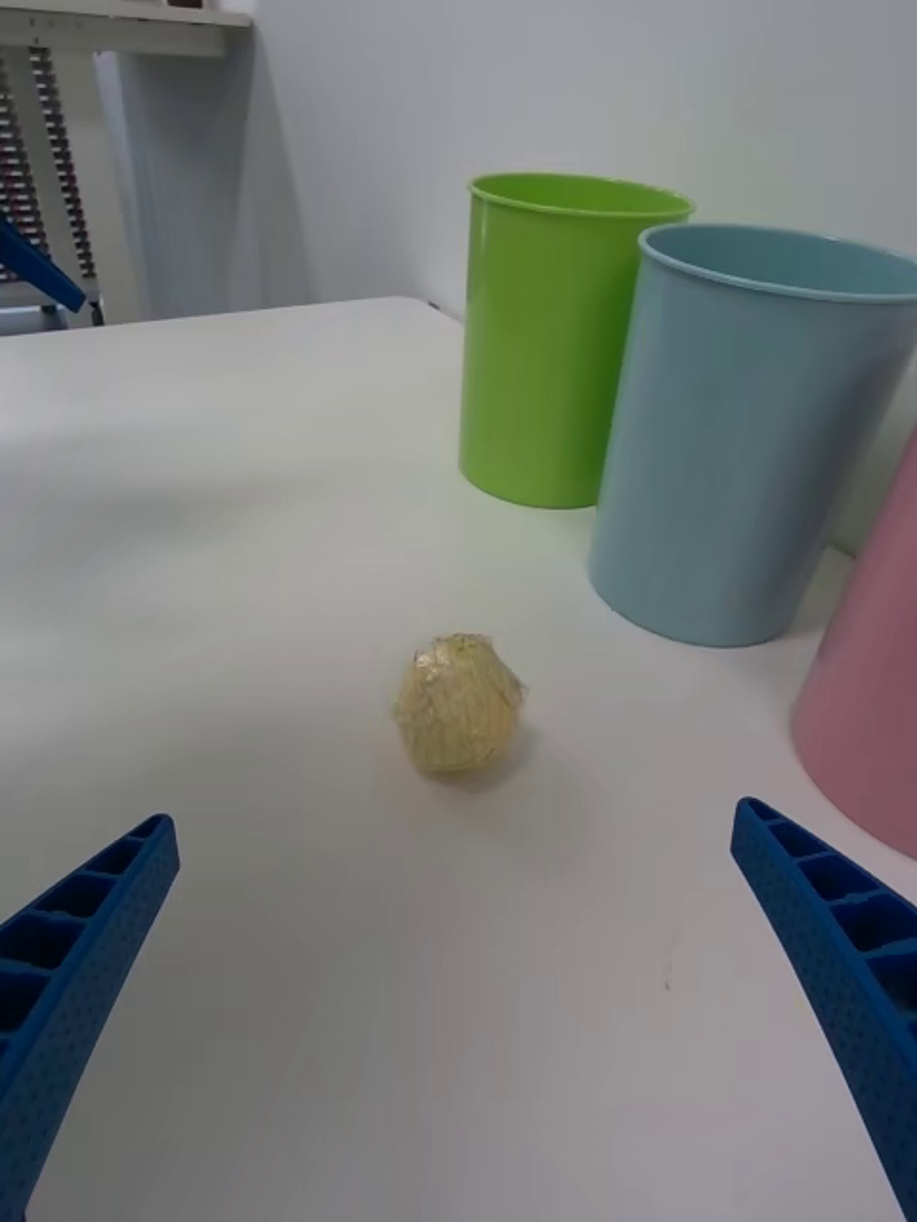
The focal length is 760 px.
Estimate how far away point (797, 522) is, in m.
0.42
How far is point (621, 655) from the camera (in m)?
0.47
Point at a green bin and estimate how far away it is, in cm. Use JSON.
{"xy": [554, 340], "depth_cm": 52.7}
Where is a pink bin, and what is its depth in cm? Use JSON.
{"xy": [874, 711], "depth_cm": 34.8}
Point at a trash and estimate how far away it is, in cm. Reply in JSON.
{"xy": [461, 705], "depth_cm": 34.6}
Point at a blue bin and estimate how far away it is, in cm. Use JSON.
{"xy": [751, 434], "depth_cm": 38.4}
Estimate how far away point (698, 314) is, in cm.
37.0
